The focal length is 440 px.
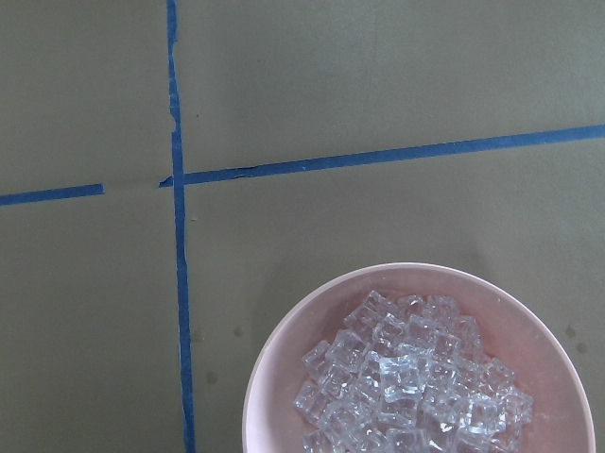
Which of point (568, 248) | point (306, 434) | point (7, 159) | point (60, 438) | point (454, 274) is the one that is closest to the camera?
point (454, 274)

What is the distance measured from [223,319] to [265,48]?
0.25 metres

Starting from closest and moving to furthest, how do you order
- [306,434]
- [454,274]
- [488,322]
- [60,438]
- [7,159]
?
[454,274]
[488,322]
[306,434]
[60,438]
[7,159]

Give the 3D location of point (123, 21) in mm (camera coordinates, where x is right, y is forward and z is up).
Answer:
(-174, 421, 197)

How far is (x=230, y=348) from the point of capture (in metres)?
0.37

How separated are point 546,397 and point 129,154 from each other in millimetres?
383

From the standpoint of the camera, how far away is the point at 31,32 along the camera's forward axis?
0.43 meters

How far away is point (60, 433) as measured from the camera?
0.38 m

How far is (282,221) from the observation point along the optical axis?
380 millimetres

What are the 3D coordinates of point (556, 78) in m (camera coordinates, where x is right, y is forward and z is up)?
(0.212, 0.365, 0.123)

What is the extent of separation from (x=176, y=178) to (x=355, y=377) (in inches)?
9.06

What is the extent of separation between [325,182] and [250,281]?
0.354 ft

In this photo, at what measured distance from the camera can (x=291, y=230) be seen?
37.8 centimetres

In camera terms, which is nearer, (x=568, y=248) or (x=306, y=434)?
(x=306, y=434)

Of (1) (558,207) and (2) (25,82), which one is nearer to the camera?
(1) (558,207)

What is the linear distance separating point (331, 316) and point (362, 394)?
5.8 cm

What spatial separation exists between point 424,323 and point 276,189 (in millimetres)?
166

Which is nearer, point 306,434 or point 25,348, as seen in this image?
point 306,434

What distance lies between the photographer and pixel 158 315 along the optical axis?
38.4 centimetres

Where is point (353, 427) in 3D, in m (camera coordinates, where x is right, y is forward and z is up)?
(0.035, 0.308, -0.144)

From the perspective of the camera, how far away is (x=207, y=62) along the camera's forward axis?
40.5 centimetres

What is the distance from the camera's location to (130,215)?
0.40 meters

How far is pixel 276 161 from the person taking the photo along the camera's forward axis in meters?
0.39
